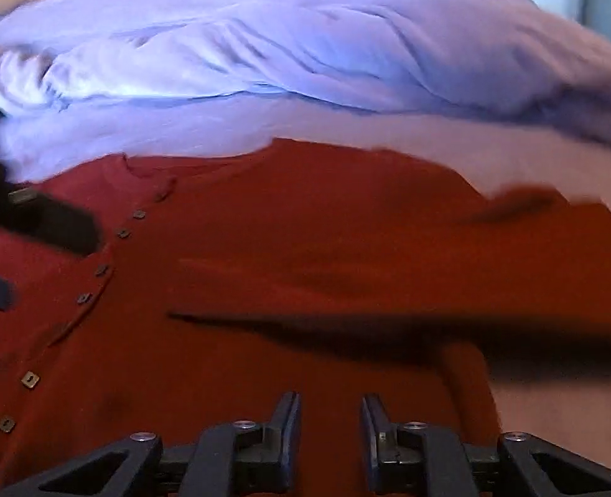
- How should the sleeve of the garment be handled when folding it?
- Grasp the cuff gently and lay it flat.
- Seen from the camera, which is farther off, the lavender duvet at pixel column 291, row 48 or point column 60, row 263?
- the lavender duvet at pixel column 291, row 48
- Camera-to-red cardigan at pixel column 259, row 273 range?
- approx. 27.5 centimetres
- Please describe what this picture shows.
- A red long-sleeved garment with buttons lies on a pale, purplish bed-like surface with rumpled bedding behind it, while dark gripper fingers are visible at the bottom edge.
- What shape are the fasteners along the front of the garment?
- The fasteners appear to be small squares.
